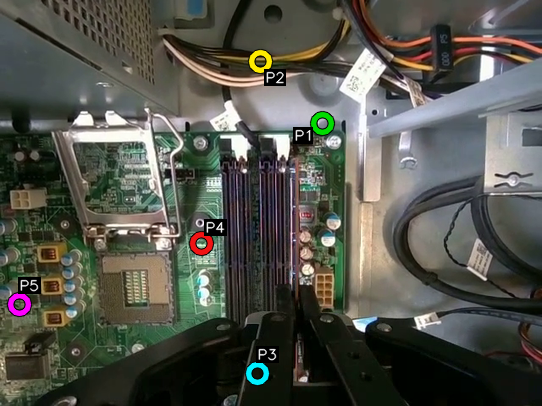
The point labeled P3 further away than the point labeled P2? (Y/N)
N
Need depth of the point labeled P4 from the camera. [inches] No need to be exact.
about 7 inches
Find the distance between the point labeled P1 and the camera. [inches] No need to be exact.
about 8 inches
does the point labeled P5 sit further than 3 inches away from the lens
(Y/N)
Y
